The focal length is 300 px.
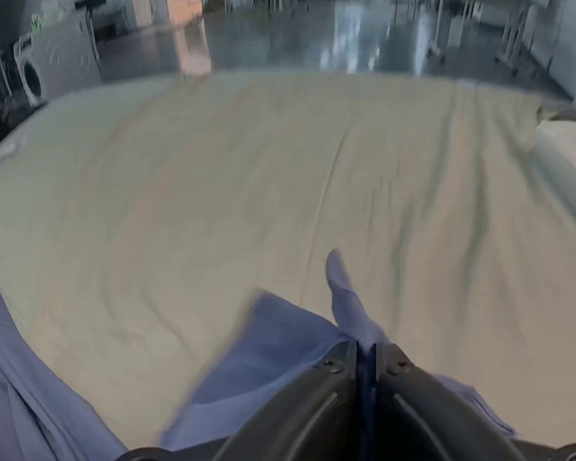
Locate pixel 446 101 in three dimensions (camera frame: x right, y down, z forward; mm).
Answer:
(322, -275, 542)

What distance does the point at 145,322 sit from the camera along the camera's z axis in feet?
0.952

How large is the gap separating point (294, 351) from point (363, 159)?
0.287m

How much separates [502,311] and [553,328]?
0.060 meters

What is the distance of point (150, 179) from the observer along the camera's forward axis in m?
0.455

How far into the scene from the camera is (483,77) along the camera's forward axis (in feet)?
6.454

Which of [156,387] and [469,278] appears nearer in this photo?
[156,387]

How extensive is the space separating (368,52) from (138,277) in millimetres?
3081

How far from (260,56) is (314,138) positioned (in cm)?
291.3

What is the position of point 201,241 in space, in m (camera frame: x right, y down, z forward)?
(-0.102, 0.013, 0.354)

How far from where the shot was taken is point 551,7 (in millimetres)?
1782

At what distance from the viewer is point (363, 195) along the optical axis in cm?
37.0

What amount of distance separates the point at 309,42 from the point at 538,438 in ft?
12.227

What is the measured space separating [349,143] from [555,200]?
1.065ft

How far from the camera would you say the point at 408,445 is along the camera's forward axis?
0.202 ft

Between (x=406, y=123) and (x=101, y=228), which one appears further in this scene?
(x=406, y=123)

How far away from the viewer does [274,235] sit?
1.134 ft

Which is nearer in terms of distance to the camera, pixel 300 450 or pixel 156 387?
pixel 300 450

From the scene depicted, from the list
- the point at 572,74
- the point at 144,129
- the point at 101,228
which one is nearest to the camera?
the point at 101,228

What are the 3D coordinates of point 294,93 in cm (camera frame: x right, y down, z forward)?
(0.3, -28.9, 61.3)

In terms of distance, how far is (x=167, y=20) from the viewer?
599.8cm

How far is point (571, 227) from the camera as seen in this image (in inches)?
10.81

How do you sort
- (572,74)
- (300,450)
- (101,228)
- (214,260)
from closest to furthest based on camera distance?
(300,450)
(214,260)
(101,228)
(572,74)
